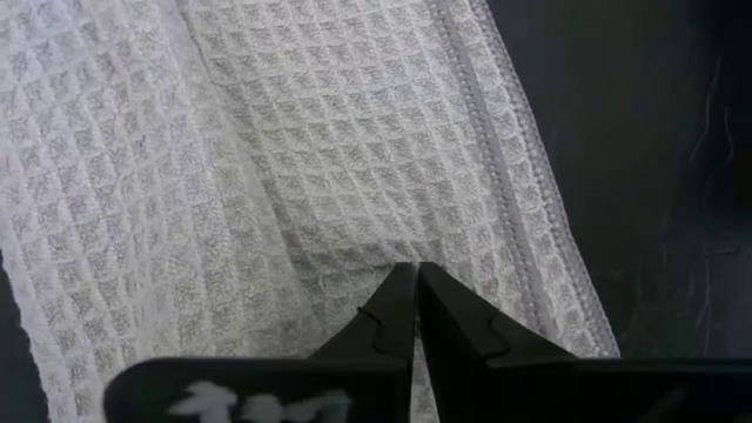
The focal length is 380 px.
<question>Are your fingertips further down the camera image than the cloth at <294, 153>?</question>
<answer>yes</answer>
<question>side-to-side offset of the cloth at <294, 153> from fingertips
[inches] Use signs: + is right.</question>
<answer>-1.3</answer>
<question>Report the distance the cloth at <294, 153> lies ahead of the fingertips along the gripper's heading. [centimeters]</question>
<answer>0.8</answer>
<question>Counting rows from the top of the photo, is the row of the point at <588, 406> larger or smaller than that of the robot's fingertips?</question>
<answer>larger</answer>
